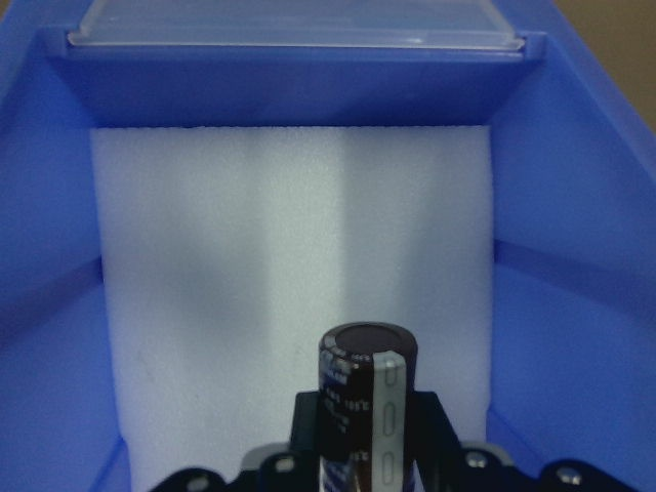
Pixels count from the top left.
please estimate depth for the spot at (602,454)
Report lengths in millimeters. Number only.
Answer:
173
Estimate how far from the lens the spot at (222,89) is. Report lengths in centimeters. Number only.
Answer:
18.3
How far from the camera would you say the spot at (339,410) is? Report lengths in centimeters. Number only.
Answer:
13.5
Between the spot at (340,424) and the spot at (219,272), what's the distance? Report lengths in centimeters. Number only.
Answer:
10.7
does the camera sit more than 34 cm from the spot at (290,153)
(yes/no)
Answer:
no
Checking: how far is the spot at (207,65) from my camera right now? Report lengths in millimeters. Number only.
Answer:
167
